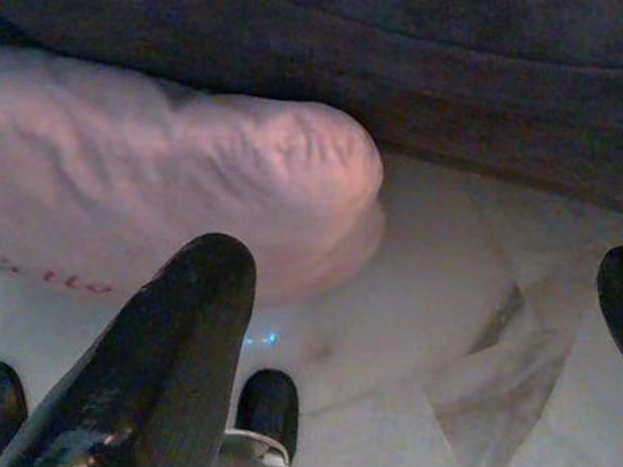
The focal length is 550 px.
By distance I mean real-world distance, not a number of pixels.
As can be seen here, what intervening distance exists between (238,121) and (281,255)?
98mm

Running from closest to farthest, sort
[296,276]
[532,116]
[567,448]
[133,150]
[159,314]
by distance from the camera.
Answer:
1. [159,314]
2. [532,116]
3. [133,150]
4. [296,276]
5. [567,448]

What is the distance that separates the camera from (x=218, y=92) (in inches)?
13.77

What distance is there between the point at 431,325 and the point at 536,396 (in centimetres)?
15.0

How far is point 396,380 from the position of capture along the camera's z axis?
0.625 meters

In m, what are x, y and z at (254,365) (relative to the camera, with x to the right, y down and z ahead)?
(-0.064, 0.153, 0.632)

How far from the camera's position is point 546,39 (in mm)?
242

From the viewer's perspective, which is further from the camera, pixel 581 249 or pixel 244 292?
pixel 581 249

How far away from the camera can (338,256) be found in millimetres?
420

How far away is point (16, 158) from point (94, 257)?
0.085 meters

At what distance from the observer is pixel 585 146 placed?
1.032 ft

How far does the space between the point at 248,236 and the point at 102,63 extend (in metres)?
0.144

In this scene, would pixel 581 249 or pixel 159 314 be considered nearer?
pixel 159 314

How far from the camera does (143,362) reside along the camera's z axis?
6.4cm

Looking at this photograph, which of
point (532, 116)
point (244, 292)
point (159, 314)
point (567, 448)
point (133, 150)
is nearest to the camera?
point (159, 314)

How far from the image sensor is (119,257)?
15.34 inches

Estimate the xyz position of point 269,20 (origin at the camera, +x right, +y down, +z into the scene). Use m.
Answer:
(-0.020, -0.105, 0.269)

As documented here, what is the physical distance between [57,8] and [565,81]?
273mm

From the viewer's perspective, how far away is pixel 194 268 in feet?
0.277

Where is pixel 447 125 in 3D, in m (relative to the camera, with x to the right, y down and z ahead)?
(0.085, -0.067, 0.331)

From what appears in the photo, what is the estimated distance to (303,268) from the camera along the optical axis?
401 mm

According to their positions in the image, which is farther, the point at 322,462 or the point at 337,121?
the point at 322,462

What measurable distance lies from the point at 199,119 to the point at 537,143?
0.206 m
